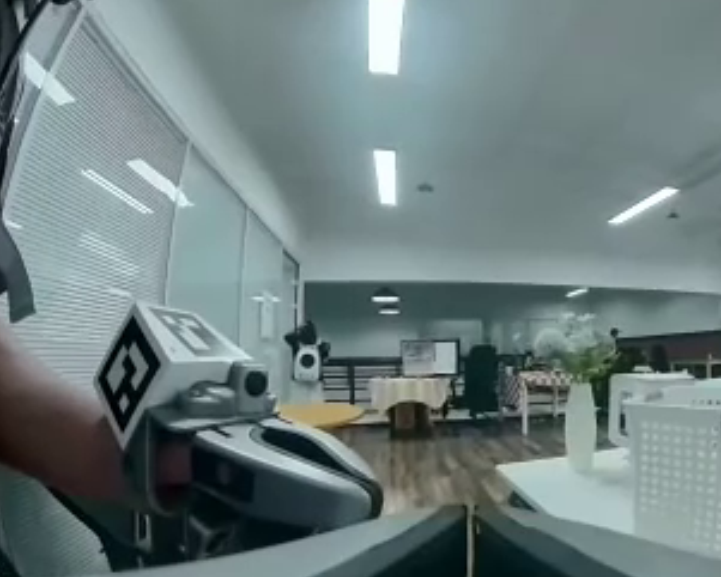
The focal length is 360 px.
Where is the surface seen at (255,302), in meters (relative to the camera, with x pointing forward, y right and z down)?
(3.655, -1.034, 0.132)

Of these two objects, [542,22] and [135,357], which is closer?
[135,357]

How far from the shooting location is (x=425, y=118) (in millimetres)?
3947

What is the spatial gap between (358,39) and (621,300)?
5.34 m

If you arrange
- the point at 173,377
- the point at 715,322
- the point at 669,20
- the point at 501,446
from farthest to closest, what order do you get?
the point at 715,322 > the point at 501,446 > the point at 669,20 > the point at 173,377

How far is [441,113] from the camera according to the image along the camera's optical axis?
12.597 feet

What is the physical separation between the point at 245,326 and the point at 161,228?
142.7 centimetres

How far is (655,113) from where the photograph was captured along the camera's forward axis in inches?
116.01

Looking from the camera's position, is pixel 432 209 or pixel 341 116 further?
pixel 432 209

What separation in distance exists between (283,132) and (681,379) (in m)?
4.57

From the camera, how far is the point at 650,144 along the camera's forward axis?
3.44m

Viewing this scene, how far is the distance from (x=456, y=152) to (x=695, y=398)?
454.7cm

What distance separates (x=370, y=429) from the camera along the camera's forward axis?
4.96 meters

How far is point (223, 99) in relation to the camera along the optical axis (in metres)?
3.11

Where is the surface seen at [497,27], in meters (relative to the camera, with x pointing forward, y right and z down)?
(2.584, 0.999, -2.233)

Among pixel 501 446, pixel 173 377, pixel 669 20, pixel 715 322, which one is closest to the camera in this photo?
pixel 173 377

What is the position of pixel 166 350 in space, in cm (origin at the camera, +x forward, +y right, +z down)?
(20.6, -11.2, 3.3)

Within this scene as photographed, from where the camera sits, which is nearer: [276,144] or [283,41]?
[283,41]

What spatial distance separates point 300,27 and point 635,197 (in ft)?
17.28

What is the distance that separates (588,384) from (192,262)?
247.6cm

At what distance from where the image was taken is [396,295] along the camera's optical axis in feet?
18.90

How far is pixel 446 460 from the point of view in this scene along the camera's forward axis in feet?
10.72

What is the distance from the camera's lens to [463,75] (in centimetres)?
320.9
